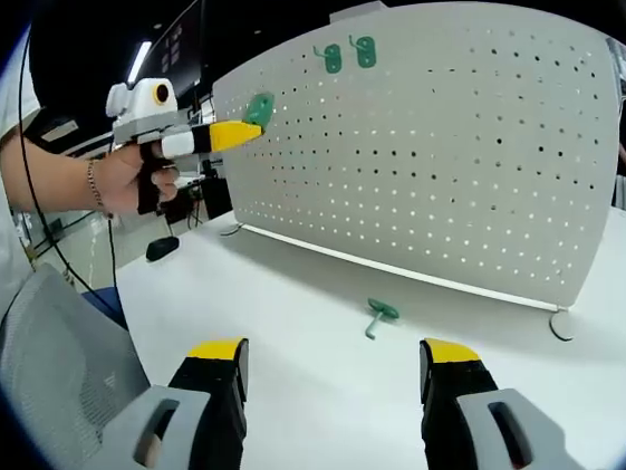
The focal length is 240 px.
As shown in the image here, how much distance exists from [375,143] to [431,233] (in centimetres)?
13.9

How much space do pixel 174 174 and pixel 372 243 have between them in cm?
28.9

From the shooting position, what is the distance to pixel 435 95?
0.665 feet

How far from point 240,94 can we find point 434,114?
0.367m

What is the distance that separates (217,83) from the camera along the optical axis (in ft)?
1.417

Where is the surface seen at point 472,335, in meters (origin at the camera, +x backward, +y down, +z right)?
(-0.209, 0.118, 0.181)

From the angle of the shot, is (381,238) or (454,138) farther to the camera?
(381,238)

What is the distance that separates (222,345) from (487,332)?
277 mm

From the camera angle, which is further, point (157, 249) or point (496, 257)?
point (157, 249)

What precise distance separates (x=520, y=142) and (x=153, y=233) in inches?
145.74

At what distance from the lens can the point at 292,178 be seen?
1.316 feet

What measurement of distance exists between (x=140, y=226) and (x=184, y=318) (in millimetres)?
3572

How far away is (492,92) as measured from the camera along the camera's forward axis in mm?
158

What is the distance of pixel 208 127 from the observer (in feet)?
0.612

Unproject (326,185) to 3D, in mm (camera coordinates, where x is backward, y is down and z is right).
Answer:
(-360, -76, 20)

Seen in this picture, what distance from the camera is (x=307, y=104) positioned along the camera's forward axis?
316 mm

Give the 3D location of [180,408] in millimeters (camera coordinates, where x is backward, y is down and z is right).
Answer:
(-45, 49, -39)

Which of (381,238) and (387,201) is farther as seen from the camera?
(381,238)

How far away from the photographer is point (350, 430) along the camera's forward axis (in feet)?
0.492

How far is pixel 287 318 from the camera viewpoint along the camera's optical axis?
0.292 metres

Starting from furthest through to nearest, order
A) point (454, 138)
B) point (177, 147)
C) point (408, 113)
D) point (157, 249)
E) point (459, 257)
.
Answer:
point (157, 249) > point (459, 257) > point (408, 113) > point (454, 138) > point (177, 147)

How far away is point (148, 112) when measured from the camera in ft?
0.587

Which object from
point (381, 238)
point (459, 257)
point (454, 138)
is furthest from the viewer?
point (381, 238)
